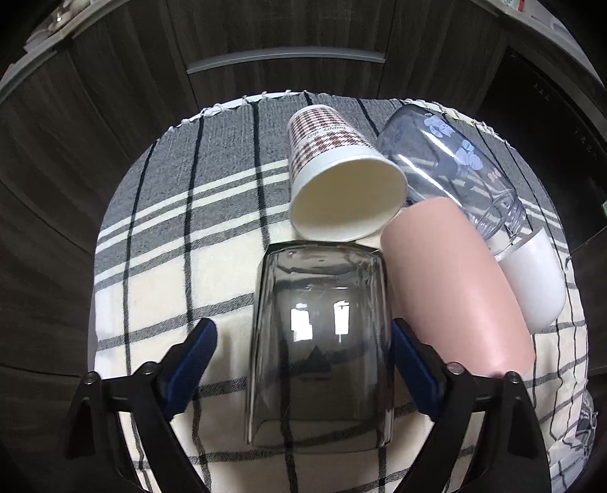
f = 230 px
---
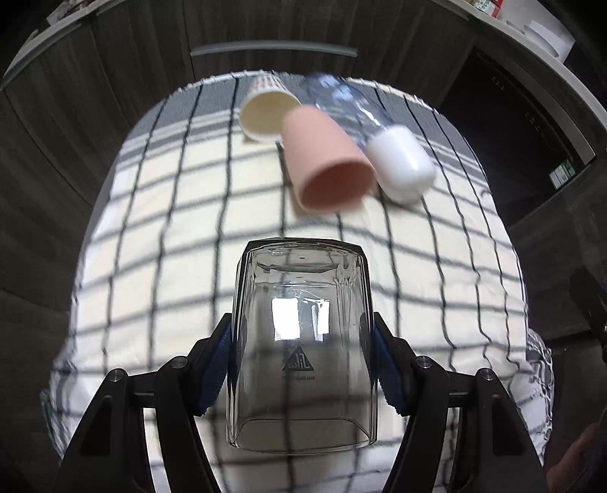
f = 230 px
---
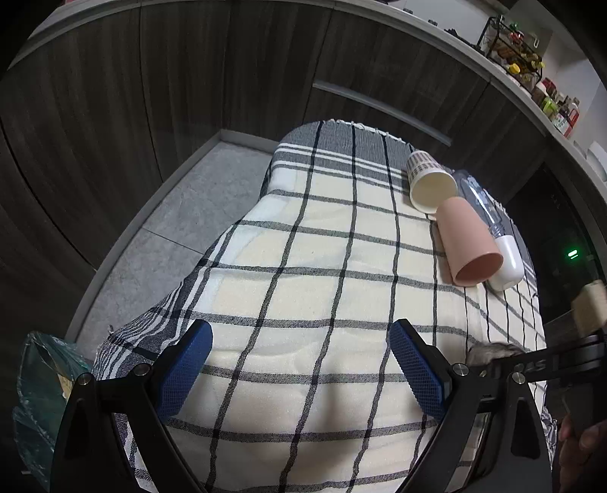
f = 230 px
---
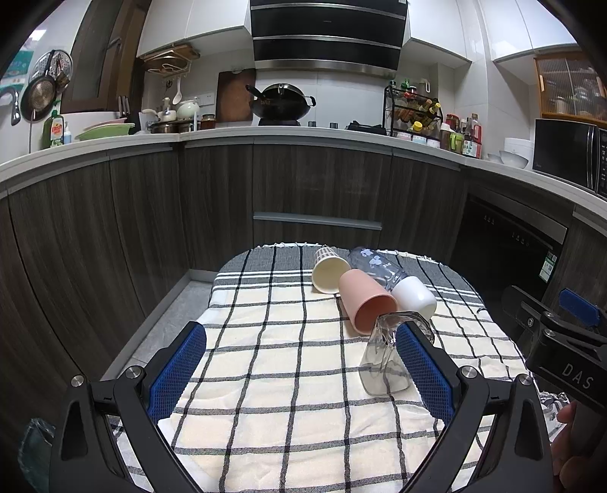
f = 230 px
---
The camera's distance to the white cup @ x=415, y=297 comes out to 339 millimeters.
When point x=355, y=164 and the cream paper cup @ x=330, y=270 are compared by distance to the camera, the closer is the cream paper cup @ x=330, y=270.
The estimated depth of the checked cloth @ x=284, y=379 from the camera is 260 millimeters.
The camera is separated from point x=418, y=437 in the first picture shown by 108 millimeters.
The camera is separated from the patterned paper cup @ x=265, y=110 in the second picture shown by 223 millimeters.
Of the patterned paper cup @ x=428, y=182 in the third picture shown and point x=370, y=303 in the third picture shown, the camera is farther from the patterned paper cup @ x=428, y=182 in the third picture shown.
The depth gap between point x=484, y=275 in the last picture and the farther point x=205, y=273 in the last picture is 493 millimeters.
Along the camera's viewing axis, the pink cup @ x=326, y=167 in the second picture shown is 168 millimeters out.
